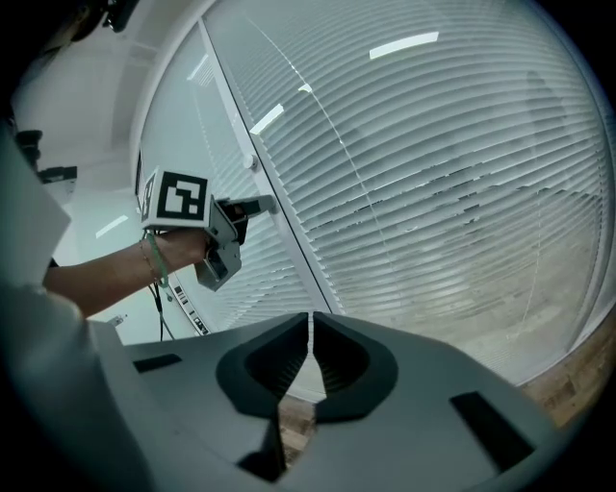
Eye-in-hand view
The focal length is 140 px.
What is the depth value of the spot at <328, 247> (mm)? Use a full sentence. From the viewpoint of this photo, the spot at <328, 247> is 300 mm away.
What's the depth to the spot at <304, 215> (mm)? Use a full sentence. The spot at <304, 215> sits 300 mm from the camera.
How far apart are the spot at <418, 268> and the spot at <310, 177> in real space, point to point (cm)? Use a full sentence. Measured in 3D, the distance from the spot at <418, 268> to the spot at <310, 177> is 27.2 cm.
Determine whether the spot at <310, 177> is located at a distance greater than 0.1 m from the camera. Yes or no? Yes.
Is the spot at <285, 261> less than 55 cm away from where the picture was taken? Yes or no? Yes.
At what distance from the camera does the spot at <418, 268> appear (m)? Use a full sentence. The estimated depth of the spot at <418, 268> from the camera is 0.235 m.
